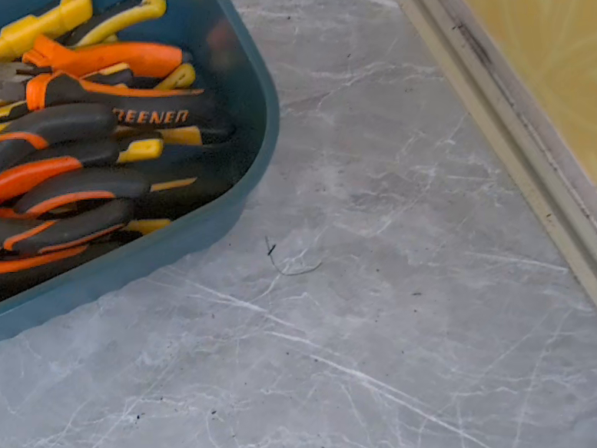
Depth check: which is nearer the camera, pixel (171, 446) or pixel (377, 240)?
pixel (171, 446)
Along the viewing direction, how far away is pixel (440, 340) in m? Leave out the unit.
0.30
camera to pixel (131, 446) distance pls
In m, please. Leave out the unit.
0.24
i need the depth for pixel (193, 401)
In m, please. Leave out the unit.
0.26
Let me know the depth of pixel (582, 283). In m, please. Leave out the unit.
0.32
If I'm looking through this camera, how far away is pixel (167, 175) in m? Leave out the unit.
0.26
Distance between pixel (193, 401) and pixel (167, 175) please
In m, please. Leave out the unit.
0.11
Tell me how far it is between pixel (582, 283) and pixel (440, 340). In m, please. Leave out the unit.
0.08
